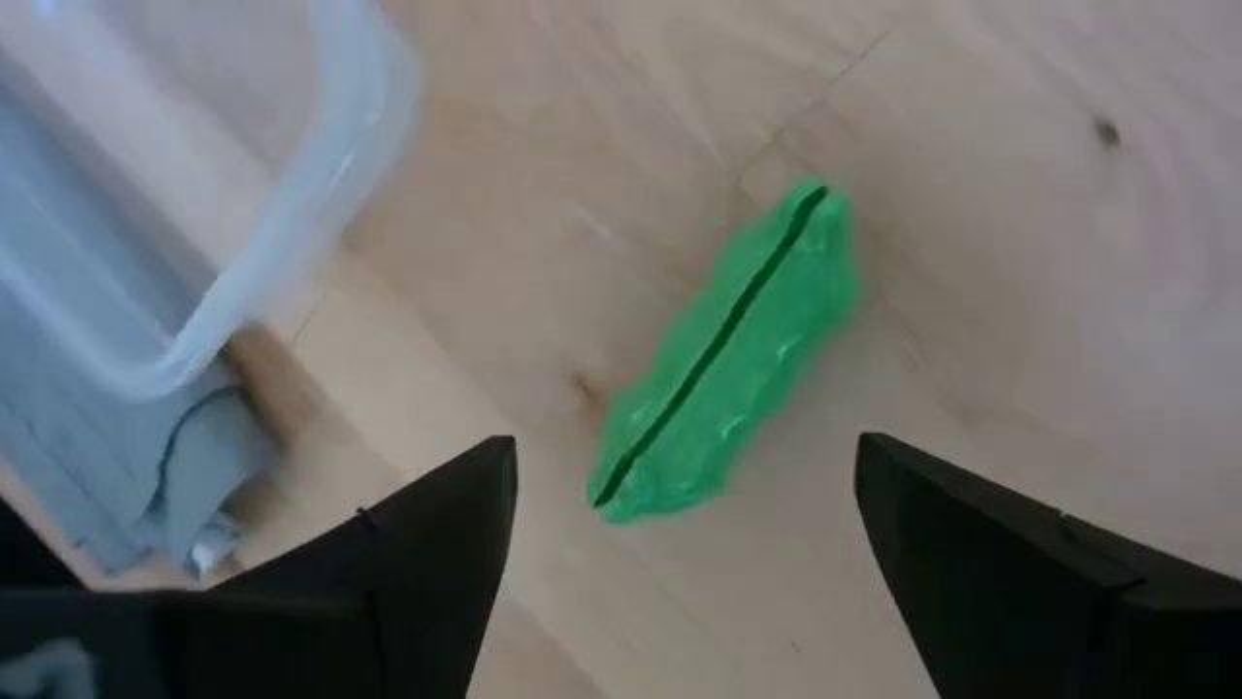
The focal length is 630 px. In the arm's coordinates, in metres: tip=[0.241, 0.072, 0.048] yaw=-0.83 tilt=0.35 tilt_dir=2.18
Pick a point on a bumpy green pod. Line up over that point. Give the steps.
Bumpy green pod: pixel (728, 360)
Going straight down, the gripper lands at: (722, 396)
Offset right in the image: about 0.001 m
Offset up in the image: about 0.009 m
Image right, in the arm's axes = (cos(yaw), sin(yaw)) = (cos(-0.83), sin(-0.83)) = (0.675, -0.738)
Image up, in the arm's axes = (-sin(yaw), cos(yaw)) = (0.738, 0.675)
Move = offset right * image right + offset up * image up = 0.001 * (0.675, -0.738) + 0.009 * (0.738, 0.675) = (0.007, 0.005) m
New position = tip + move = (0.241, 0.072) + (0.007, 0.005) = (0.248, 0.077) m
Distance to move = sqrt(0.007^2 + 0.005^2) = 0.009 m
Lined up before the move (within 0.02 m)? 0.009 < 0.02, so yes
